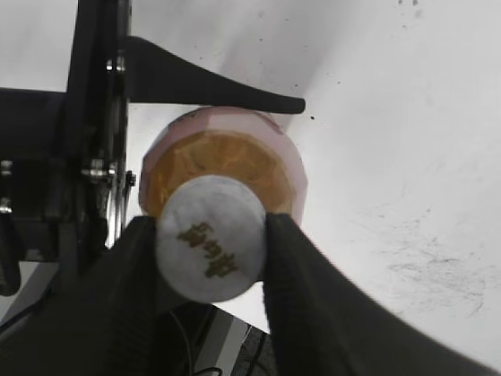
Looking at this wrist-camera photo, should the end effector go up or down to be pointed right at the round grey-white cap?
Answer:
up
